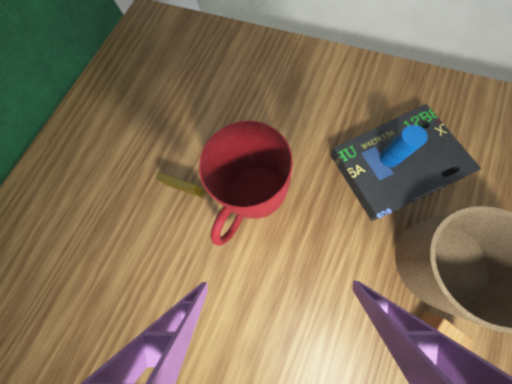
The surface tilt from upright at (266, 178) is 90 degrees.
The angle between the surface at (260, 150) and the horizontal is 86 degrees.
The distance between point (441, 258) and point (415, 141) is 154 mm.
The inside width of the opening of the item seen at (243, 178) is 90 mm.
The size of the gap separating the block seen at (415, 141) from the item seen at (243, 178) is 79 mm.
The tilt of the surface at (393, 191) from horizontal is 0 degrees.
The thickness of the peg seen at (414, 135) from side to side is 25 mm.
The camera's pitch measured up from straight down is 17 degrees.
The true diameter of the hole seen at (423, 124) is 14 mm.
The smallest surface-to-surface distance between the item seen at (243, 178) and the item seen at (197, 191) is 35 mm.
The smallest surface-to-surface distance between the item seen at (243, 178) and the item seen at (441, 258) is 148 mm.
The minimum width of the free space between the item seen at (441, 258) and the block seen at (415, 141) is 25 mm.
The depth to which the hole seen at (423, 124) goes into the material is 9 mm.
